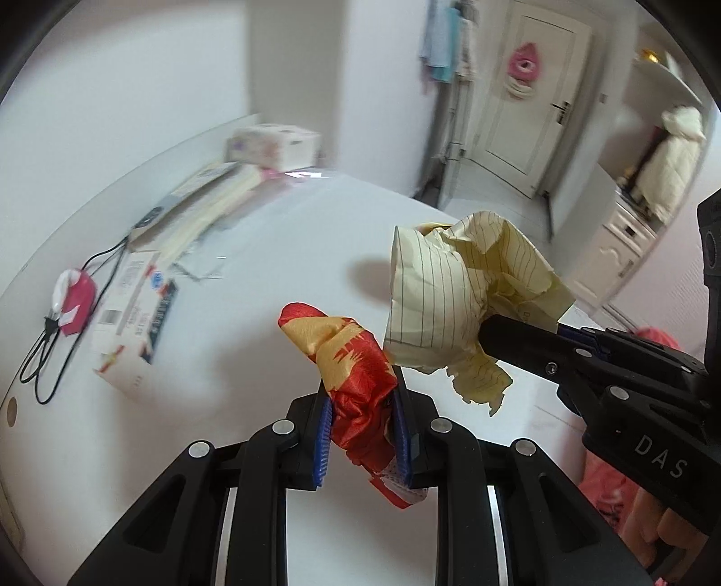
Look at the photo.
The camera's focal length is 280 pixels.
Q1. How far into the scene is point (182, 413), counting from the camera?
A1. 20 centimetres

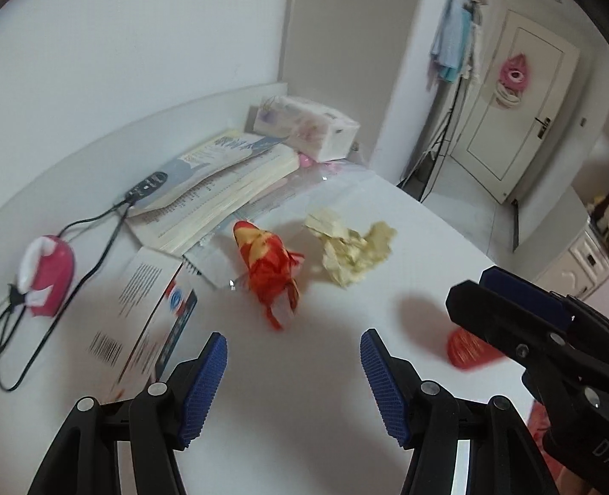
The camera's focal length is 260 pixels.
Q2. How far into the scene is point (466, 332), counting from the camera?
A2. 20 centimetres

